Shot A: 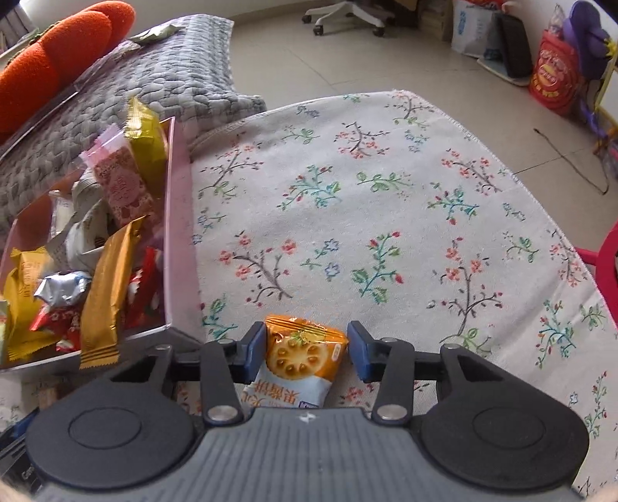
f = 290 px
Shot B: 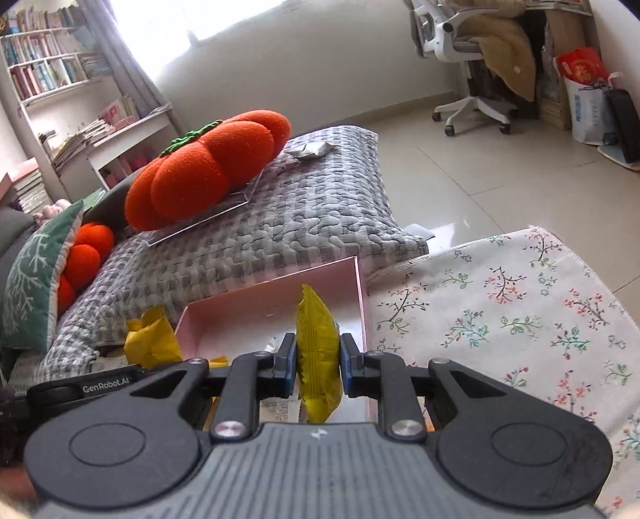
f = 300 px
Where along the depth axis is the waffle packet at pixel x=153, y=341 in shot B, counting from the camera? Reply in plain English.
21.2 centimeters, roughly.
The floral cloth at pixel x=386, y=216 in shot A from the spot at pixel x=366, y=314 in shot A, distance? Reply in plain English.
They're about 7.5 centimeters apart.
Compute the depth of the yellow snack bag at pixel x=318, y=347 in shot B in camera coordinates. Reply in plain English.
12.1 centimeters, roughly.
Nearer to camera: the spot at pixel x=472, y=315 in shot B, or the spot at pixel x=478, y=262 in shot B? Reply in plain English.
The spot at pixel x=472, y=315 in shot B is nearer the lens.
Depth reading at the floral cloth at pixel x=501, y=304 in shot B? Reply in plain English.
It's 27.1 centimeters away.
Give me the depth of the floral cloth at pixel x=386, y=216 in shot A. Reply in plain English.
It's about 20.1 centimeters away.
